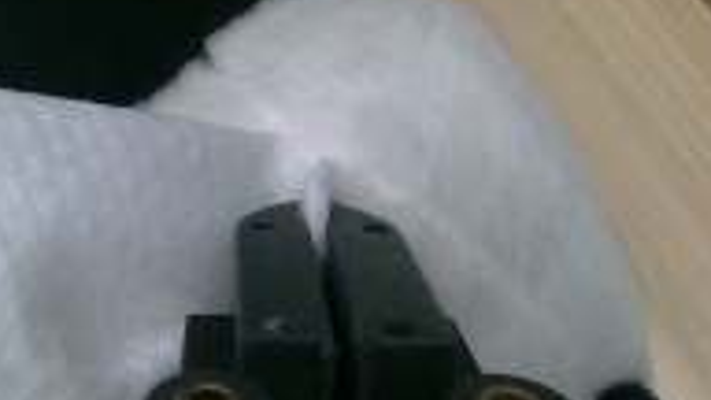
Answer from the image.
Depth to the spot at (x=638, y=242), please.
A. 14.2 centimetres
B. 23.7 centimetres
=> B
